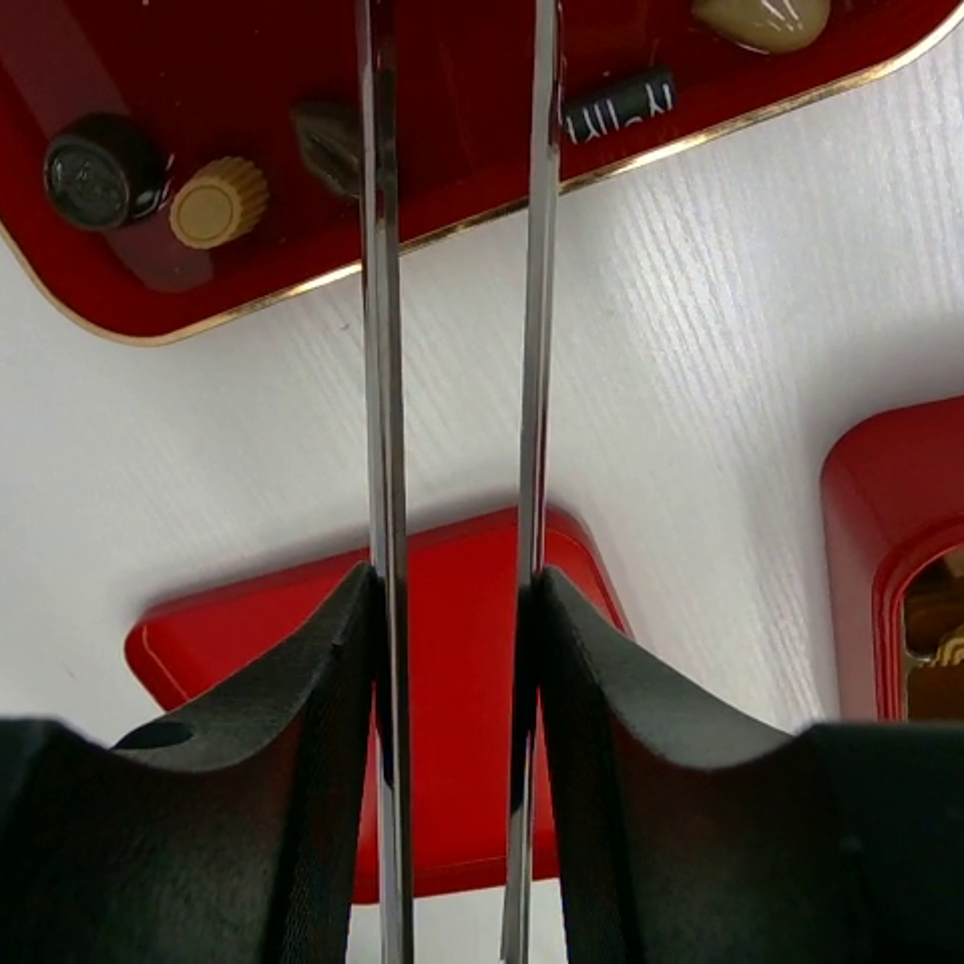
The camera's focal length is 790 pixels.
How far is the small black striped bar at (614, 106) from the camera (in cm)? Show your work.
True size ≈ 2.6 cm
Opposite edges: (562, 127), (673, 84)
Size in pixels = sqrt((673 - 562)^2 + (127 - 84)^2) = 119 px
Distance from the camera = focal length * true size / size in pixels = 790 * 2.6 / 119 = 17.3 cm
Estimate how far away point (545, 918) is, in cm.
38.8
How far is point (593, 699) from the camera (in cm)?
8.6
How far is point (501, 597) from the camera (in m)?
0.27
